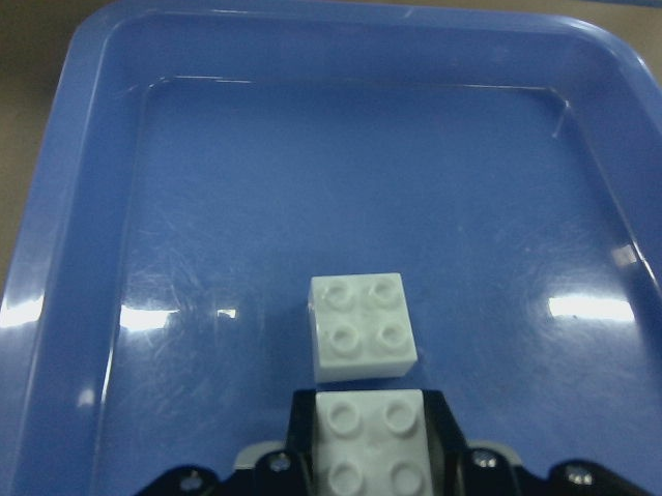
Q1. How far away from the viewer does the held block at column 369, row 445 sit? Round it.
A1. About 14 centimeters.

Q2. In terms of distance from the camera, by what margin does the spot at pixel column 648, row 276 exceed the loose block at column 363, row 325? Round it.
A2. About 5 centimeters.

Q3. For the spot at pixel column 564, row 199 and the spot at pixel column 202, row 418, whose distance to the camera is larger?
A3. The spot at pixel column 564, row 199.

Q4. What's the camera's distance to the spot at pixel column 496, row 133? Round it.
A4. About 24 centimeters.

